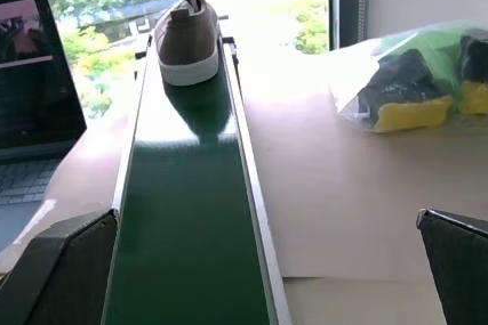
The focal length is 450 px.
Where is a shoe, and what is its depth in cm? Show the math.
Location: (189, 37)
Opposite edges: (177, 5), (200, 82)
Size in the image = √((200 - 177)² + (82 - 5)²) = 80 px
True size ≈ 6.7 cm
Distance = focal length · true size / size in the image = 450 · 6.7 / 80 = 37.7 cm
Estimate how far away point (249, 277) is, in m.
0.204
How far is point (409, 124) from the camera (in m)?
0.408
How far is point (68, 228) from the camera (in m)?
0.084
